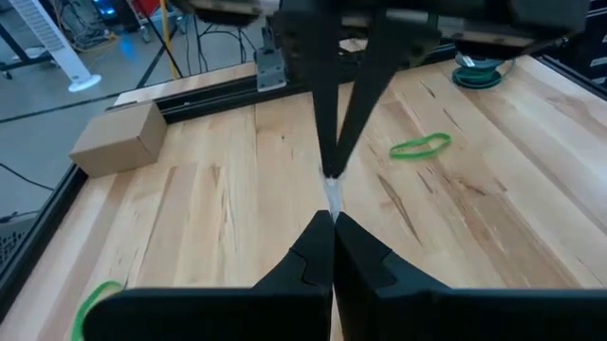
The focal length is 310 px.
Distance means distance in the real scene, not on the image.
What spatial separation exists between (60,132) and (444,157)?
2693mm

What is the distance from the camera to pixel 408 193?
33.4cm

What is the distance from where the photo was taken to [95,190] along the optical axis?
44.2cm

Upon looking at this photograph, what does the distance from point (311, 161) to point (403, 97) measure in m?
0.185

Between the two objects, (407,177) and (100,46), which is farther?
(100,46)

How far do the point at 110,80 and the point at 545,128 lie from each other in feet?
10.586

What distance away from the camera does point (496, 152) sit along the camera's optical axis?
352mm

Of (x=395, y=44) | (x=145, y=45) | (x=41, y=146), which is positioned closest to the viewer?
(x=395, y=44)

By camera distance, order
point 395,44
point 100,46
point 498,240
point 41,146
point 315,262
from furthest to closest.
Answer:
point 100,46 → point 41,146 → point 498,240 → point 395,44 → point 315,262

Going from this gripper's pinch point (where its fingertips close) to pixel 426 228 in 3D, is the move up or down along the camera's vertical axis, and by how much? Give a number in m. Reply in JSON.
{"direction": "down", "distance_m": 0.035}

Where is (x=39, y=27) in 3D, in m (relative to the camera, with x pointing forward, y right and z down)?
(2.472, -2.164, -1.183)

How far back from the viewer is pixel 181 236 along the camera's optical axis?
35.0 centimetres

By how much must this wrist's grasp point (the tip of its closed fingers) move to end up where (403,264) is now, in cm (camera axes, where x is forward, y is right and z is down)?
(-4.3, 1.1, 0.1)

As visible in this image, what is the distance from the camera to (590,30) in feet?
1.661

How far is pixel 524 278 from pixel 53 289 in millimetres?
462

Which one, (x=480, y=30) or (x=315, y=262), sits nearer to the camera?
(x=315, y=262)

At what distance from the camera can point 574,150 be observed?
334 mm

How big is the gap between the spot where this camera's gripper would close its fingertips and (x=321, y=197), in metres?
0.244

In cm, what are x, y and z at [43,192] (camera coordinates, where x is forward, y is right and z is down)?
(171.7, -148.5, 10.9)

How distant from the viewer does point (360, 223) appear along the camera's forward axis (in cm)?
31.8

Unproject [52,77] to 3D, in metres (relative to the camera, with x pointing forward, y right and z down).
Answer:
(3.114, -2.596, -0.987)

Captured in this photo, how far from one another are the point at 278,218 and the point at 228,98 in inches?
10.94

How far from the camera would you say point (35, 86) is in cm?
299.5

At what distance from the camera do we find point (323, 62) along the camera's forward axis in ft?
0.461

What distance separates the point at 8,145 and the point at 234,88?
261.3 cm

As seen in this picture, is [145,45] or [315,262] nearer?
[315,262]

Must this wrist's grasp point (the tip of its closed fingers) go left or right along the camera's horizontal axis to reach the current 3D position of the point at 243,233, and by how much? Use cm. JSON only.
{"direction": "left", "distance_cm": 7.9}
